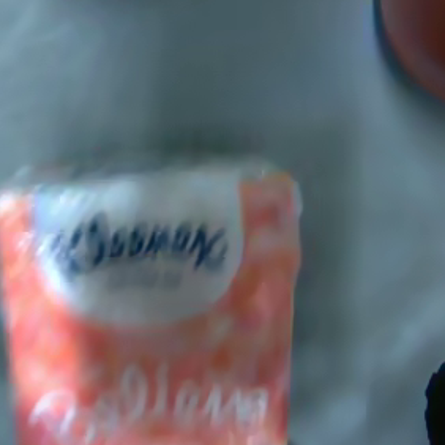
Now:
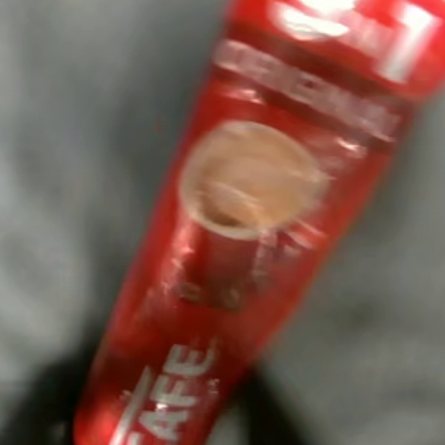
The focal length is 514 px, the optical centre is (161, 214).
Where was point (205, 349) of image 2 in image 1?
moved
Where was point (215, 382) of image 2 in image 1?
moved
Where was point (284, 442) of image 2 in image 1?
on the gripper
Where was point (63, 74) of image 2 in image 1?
out of view
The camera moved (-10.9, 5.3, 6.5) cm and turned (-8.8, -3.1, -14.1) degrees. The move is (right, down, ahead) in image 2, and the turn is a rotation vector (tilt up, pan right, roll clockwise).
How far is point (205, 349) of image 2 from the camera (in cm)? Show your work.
Same point in image 1: it moved, so can't triangulate
Depth ≈ 7.3 cm
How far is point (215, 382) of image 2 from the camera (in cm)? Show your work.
Same point in image 1: it moved, so can't triangulate
Depth ≈ 7.5 cm
